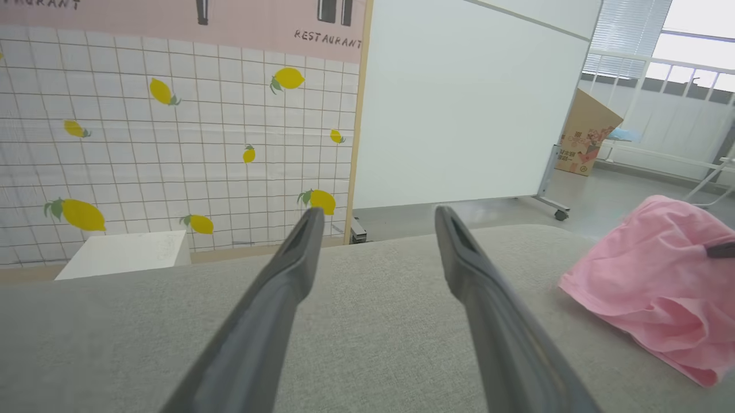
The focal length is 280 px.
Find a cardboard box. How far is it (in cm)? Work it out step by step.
Location: (593, 121)
Endpoints: (576, 173), (600, 103)
Size in the image = √((600 - 576)² + (173 - 103)²) = 74 px
Actual size ≈ 55.2 cm
Depth = focal length · actual size / size in the image = 280 · 55.2 / 74 = 208.9 cm
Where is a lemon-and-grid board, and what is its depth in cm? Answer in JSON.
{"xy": [169, 135], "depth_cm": 64.9}
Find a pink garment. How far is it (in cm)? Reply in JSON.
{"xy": [646, 281], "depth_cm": 27.4}
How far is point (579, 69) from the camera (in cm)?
119.8
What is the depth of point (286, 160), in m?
0.773
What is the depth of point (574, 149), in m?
2.179
